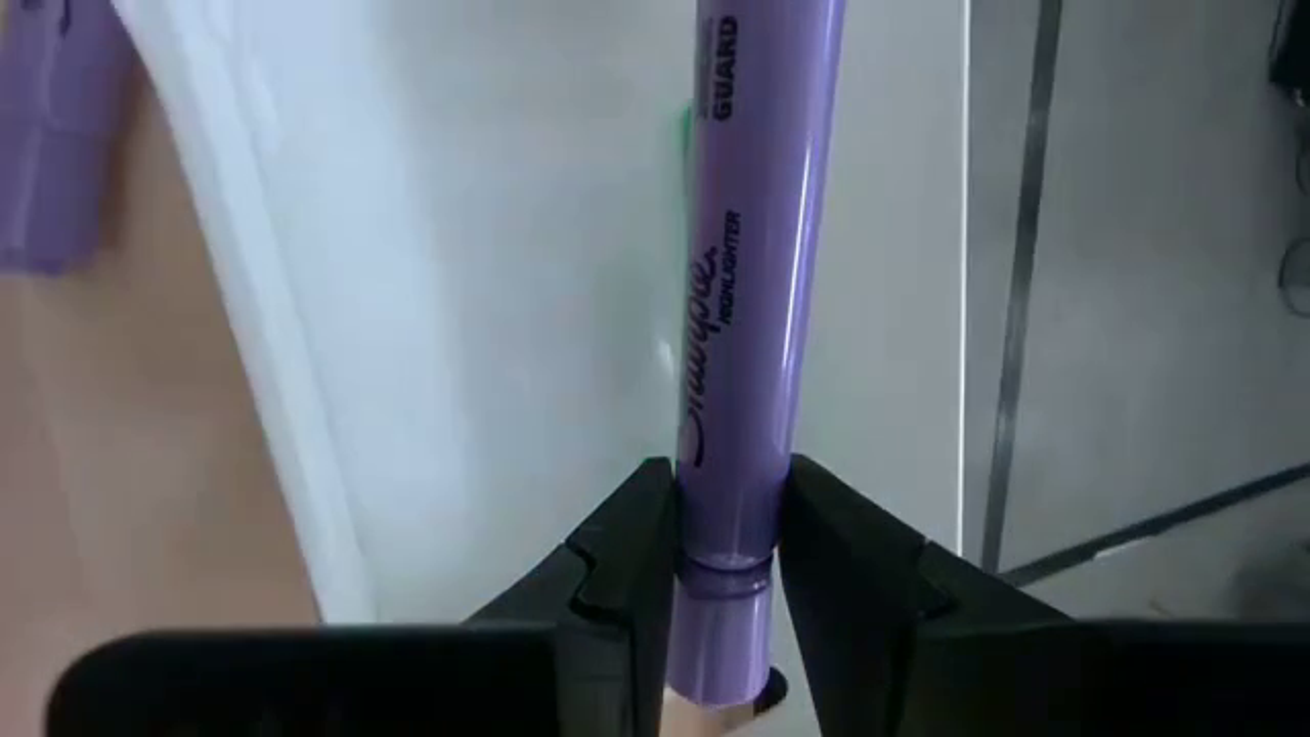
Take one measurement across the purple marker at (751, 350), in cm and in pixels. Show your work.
Physical span: about 1.6 cm
Opposite edges: (684, 345), (801, 355)
Span in the image = sqrt((801 - 684)^2 + (355 - 345)^2) = 117 px
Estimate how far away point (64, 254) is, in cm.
12.9
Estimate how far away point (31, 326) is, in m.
0.137
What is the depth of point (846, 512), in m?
0.083
